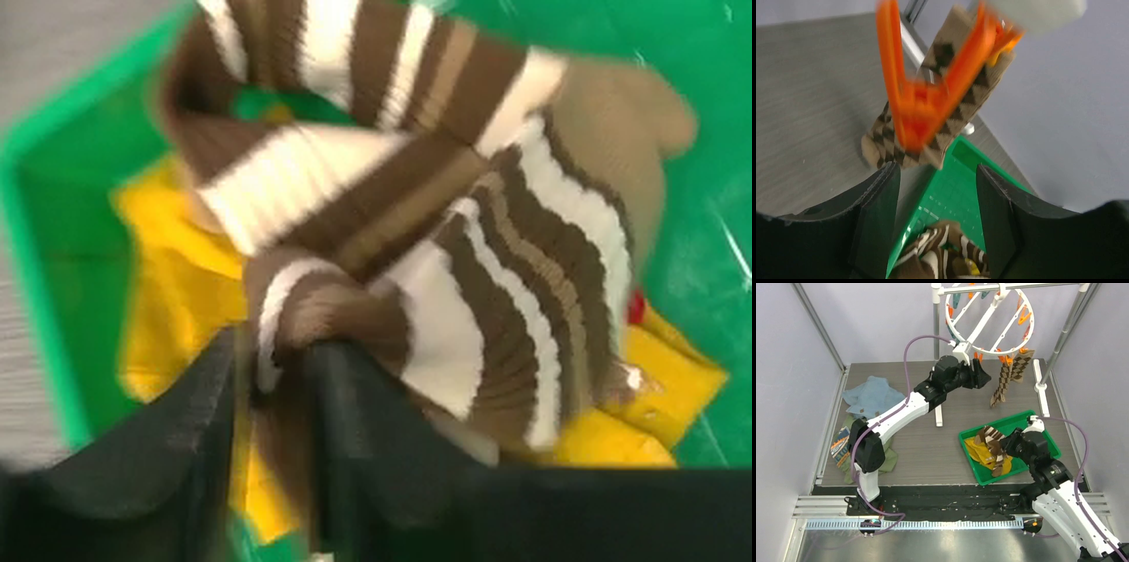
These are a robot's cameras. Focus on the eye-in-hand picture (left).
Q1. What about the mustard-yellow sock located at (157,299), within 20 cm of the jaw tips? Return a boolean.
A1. true

